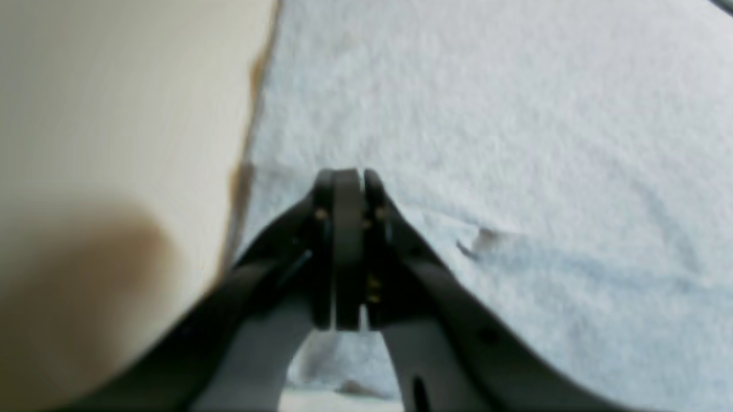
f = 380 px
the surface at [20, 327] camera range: 15.9 cm
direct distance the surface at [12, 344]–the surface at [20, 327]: 0.8 cm
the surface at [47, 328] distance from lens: 16.1 cm
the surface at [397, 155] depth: 22.3 cm
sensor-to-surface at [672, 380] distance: 19.9 cm
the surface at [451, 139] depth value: 23.5 cm
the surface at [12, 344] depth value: 15.7 cm
